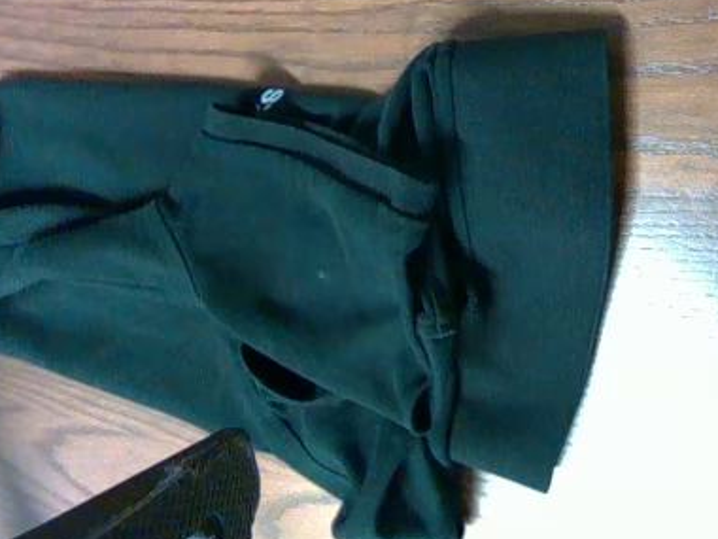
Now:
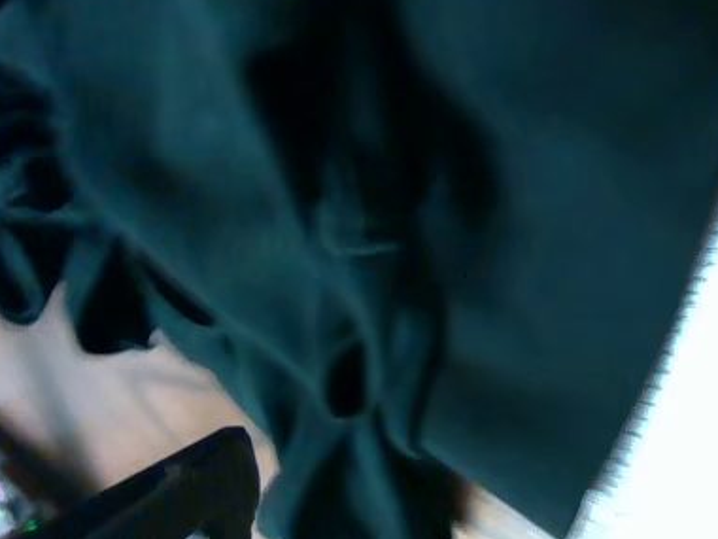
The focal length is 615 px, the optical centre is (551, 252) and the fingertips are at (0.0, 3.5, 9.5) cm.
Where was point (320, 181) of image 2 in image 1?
[421, 302]
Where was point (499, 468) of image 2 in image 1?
[501, 455]
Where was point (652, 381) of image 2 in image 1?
[583, 391]
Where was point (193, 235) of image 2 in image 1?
[312, 345]
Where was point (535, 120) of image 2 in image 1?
[515, 265]
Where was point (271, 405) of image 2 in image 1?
[344, 449]
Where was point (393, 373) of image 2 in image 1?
[444, 404]
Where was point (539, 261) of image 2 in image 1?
[519, 333]
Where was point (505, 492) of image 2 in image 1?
[505, 470]
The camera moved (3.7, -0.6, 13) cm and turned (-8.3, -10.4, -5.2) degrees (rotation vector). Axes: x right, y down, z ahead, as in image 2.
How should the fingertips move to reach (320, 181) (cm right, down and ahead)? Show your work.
Match in image 1: (421, 302)
Lens distortion: small
Without the rotation = (421, 302) rotated by (8.3, 10.4, 5.2) degrees = (535, 206)
Disparity in x = 535 - 320 = 215 px
Pixels from centre = 535 - 551 = -16 px
Depth = (focal length * move right - pixels from centre * move ahead) / disparity = (615 * 3.7 - (-16) * 13) / 215 = (2275.5 - (-208)) / 215 = 2483.5 / 215 = 11.6 cm
Right of the camera = (x - centre x) * depth / focal length = (320 - 551) * 11.6 / 615 = -4.4 cm
Down from the camera = (y - centre y) * depth / focal length = (181 - 252) * 11.6 / 615 = -1.3 cm
Offset = (right, down, depth) - fingertips = (-4.4, -1.3, 11.6) - (0.0, 3.5, 9.5) = (-4.4, -4.8, 2.1) cm
Between the fingers? no
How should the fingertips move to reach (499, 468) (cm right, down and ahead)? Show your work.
Match in image 1: (501, 455)
Lens distortion: small
Without the rotation = (501, 455) rotated by (8.3, 10.4, 5.2) degrees = (599, 360)
Disparity in y = 360 - 468 = -108 px
Pixels from centre = 360 - 252 = 108 px
Depth = (focal length * move down - pixels from centre * move ahead) / disparity = (615 * (-0.6) - 108 * 13) / (-108) = (-369 - 1404) / (-108) = -1773 / (-108) = 16.4 cm
Right of the camera = (x - centre x) * depth / focal length = (499 - 551) * 16.4 / 615 = -1.4 cm
Down from the camera = (y - centre y) * depth / focal length = (468 - 252) * 16.4 / 615 = 5.8 cm
Offset = (right, down, depth) - fingertips = (-1.4, 5.8, 16.4) - (0.0, 3.5, 9.5) = (-1.4, 2.3, 6.9) cm
Between the fingers? no
